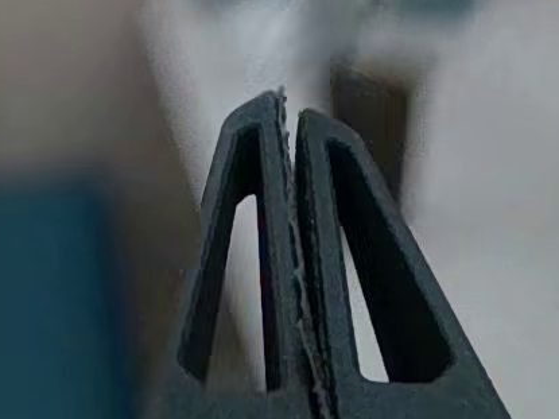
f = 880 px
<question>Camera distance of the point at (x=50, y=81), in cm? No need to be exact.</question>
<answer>~143 centimeters</answer>
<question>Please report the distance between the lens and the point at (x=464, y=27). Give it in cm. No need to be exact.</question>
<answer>~105 centimeters</answer>
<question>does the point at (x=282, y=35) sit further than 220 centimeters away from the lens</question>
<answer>no</answer>
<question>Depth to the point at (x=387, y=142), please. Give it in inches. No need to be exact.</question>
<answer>~24 inches</answer>
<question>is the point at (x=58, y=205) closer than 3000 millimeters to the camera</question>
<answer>yes</answer>
